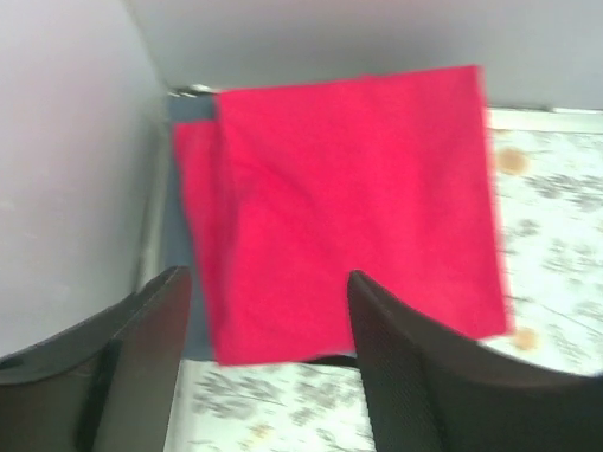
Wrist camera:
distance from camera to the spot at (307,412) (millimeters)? about 386 millimeters
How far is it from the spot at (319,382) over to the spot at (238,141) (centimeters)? about 21.1 centimeters
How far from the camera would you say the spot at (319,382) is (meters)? about 0.393 meters
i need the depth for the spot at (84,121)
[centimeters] about 29.4 centimeters
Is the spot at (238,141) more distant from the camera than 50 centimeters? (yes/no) no
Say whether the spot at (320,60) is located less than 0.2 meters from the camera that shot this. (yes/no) no
